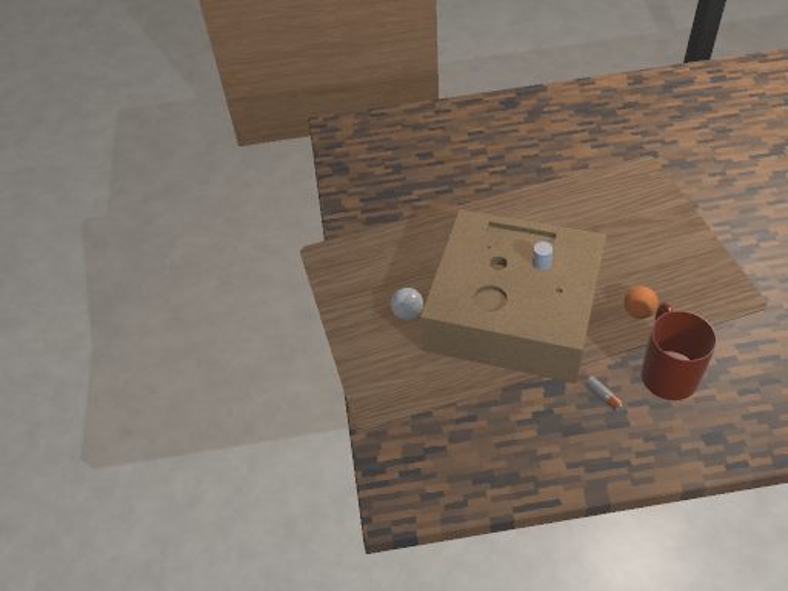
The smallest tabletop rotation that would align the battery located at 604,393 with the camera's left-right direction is 52°.
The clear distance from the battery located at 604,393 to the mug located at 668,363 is 0.04 m.
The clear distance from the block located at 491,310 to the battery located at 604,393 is 0.01 m.
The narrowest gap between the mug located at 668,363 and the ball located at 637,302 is 0.02 m.
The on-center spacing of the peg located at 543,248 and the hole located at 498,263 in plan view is 0.06 m.
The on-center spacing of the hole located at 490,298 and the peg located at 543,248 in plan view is 0.09 m.
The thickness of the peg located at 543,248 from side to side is 0.02 m.
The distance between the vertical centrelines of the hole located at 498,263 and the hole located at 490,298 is 0.06 m.
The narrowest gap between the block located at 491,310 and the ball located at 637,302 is 0.04 m.
